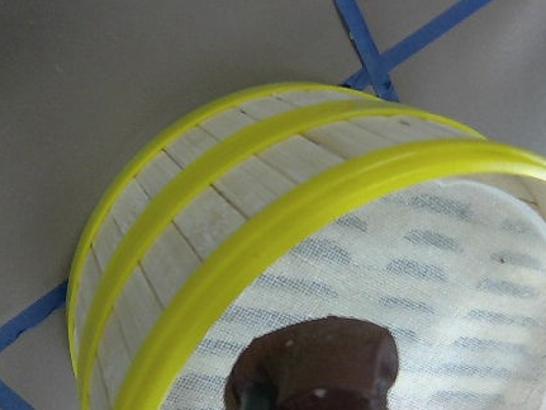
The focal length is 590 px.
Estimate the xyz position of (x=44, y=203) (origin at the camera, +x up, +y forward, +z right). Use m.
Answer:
(0.001, 0.251, -0.098)

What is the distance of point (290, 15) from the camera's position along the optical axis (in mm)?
269

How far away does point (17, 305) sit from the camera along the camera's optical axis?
0.261 meters

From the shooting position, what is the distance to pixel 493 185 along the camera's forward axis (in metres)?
0.224

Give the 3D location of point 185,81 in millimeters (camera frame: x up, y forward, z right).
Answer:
(54, 258, -39)

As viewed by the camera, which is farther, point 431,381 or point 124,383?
point 431,381

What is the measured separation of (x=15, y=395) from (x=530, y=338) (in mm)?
244

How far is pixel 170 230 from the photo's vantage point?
0.629 feet

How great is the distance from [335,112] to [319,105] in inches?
0.51

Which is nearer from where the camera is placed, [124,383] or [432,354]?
[124,383]

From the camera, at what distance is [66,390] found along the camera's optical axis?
0.284m

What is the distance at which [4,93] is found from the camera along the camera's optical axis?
0.756ft

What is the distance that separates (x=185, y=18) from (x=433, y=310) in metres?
0.161

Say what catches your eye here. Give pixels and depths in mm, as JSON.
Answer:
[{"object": "dark reddish-brown bun", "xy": [318, 370], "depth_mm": 146}]

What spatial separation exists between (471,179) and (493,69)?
0.134 metres

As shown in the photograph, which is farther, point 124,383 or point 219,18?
point 219,18

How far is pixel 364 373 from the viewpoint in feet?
0.475

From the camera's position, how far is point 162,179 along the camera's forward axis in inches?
8.82
